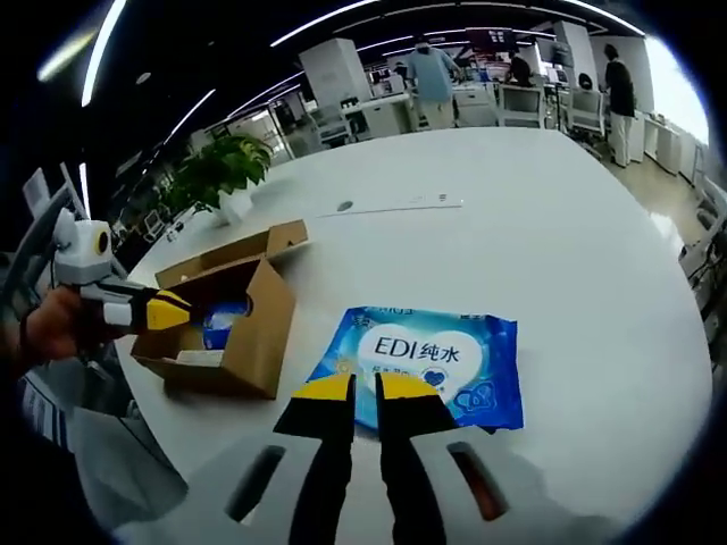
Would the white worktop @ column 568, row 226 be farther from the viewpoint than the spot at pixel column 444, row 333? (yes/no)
Yes.
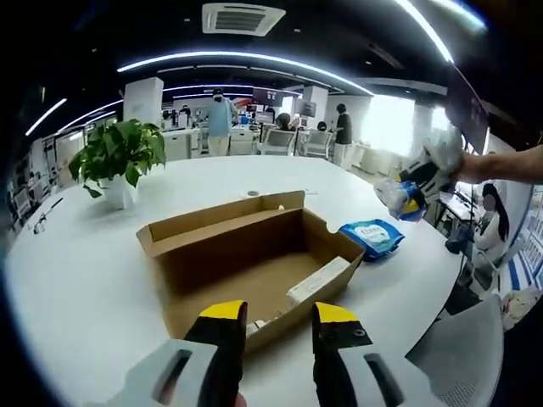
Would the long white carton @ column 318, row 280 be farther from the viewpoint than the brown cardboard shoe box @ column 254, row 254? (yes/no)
No.
